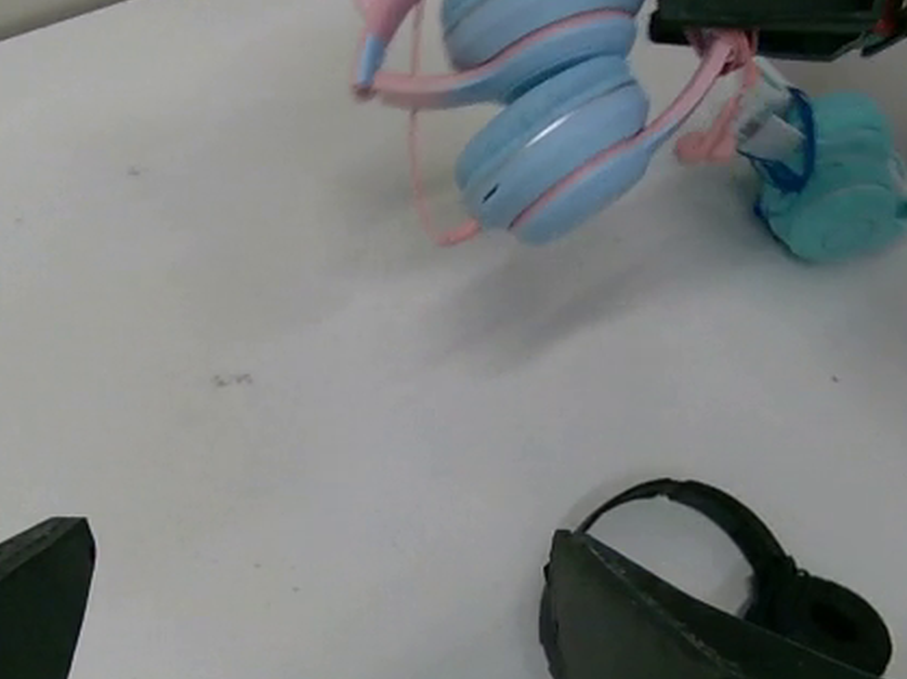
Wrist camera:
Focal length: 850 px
> Is the ear cup at 587,109 less than 0.46 m away from the gripper tips or not?
A) No
B) Yes
B)
> Along the approach vector, what's the offset from the TCP to the headphones at 537,20?
A) 0.56 m
B) 0.13 m
C) 0.27 m
D) 1.13 m
C)
> Q: lateral offset of the headphones at 537,20 from the end effector's fingertips.
A) 0.08 m left
B) 0.08 m right
B)
